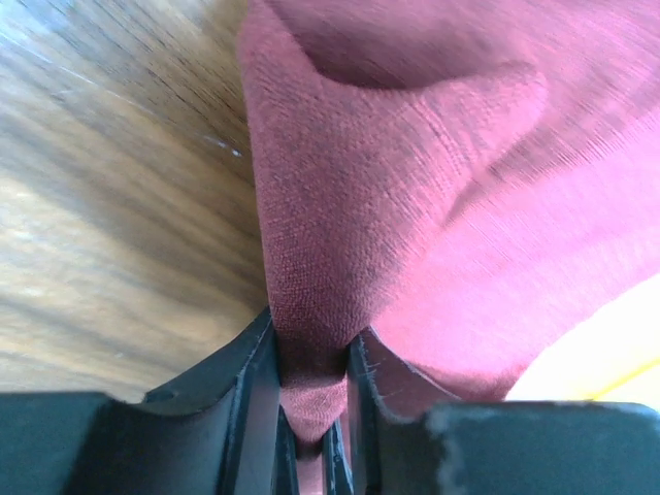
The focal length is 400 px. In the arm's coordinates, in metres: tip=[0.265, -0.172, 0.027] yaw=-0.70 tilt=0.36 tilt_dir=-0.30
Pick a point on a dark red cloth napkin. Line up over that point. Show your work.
Dark red cloth napkin: at (457, 152)
Spot straight below the gripper: (314, 317)
Offset right in the picture ≈ 0.046 m
Offset up in the picture ≈ 0.059 m
Picture right, in the arm's axes = (cos(yaw), sin(yaw)) = (cos(-0.70), sin(-0.70)) = (0.765, -0.644)
Picture up, in the arm's axes = (-sin(yaw), cos(yaw)) = (0.644, 0.765)
Move = offset right · picture right + offset up · picture up = 0.046 · (0.765, -0.644) + 0.059 · (0.644, 0.765) = (0.073, 0.016) m
New position = tip + move = (0.265, -0.172) + (0.073, 0.016) = (0.338, -0.156) m
Distance to move = √(0.073² + 0.016²) = 0.075 m
Already lined up (within 0.02 m)? 0.075 ≥ 0.02, so no
